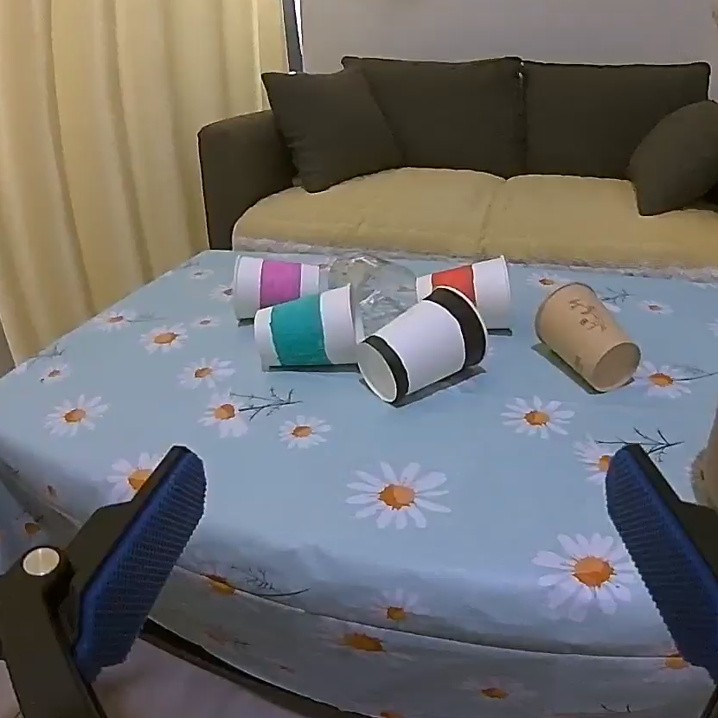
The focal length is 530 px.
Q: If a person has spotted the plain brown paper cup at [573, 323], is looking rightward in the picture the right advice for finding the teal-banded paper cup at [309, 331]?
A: No.
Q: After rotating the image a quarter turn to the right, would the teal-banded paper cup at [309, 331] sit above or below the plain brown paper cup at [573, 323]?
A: Above.
